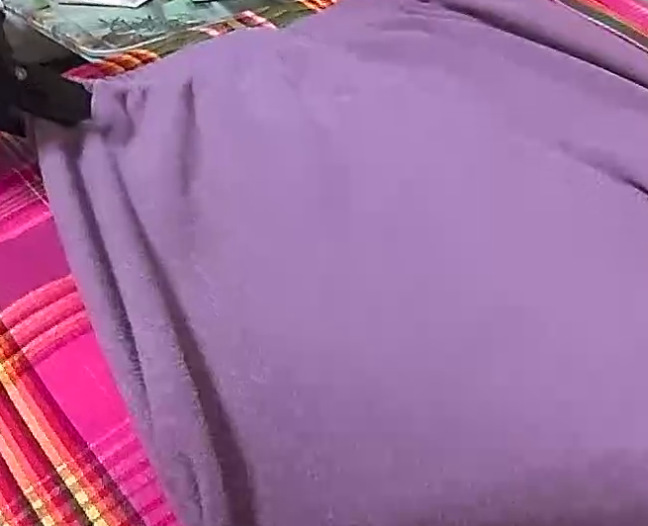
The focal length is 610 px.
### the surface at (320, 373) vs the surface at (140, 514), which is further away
the surface at (320, 373)

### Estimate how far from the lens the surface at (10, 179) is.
21.6 cm

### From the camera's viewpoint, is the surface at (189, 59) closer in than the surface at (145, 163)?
nope

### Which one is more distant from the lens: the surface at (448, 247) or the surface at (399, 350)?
the surface at (448, 247)

